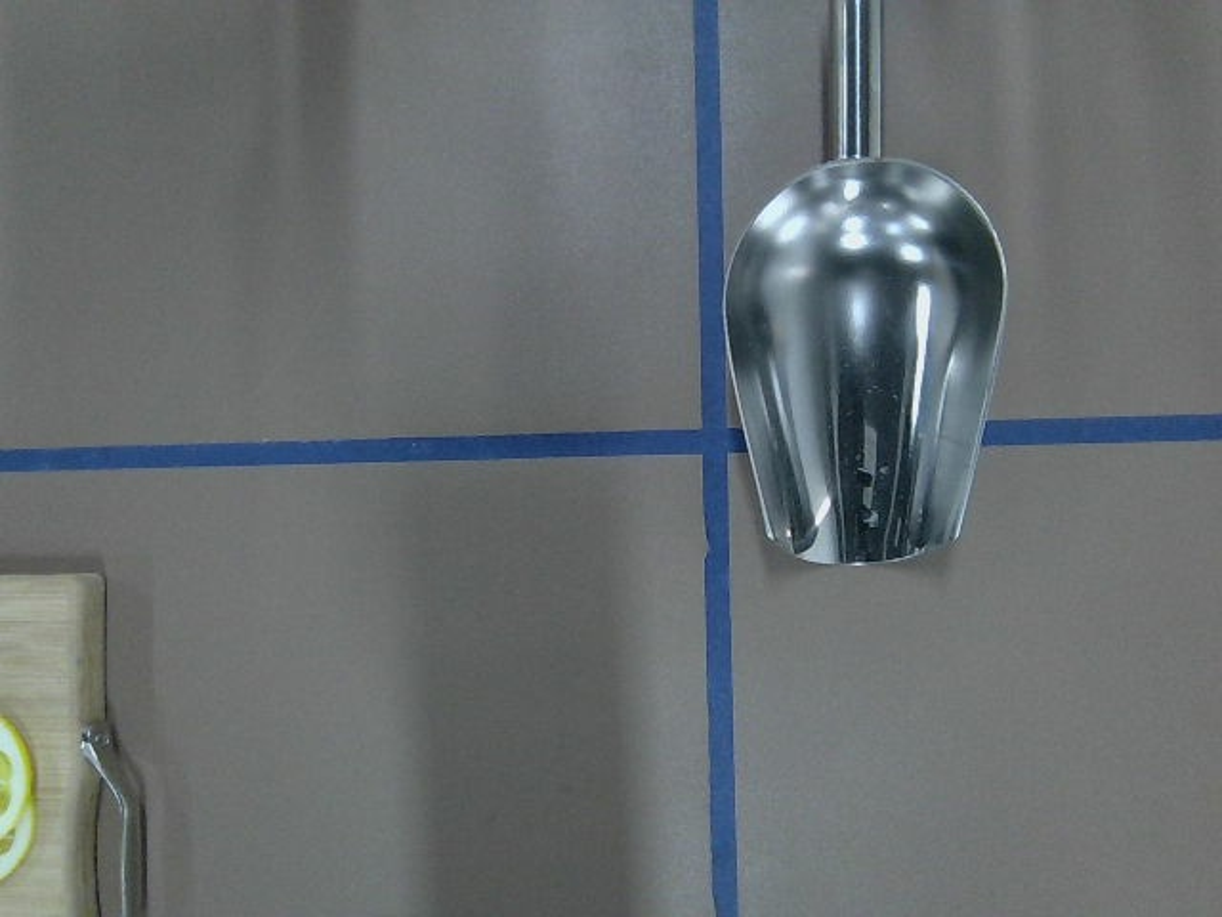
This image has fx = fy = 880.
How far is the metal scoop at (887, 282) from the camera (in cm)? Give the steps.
Real size ≈ 9.5 cm
Edges: (726, 282), (1005, 282)
Size in the image = 1005 − 726 = 279 px
Distance from the camera = focal length × real size / size in the image = 880 × 9.5 / 279 = 30.0 cm
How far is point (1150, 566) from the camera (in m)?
0.333
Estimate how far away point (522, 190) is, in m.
0.364
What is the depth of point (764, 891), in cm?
34.5
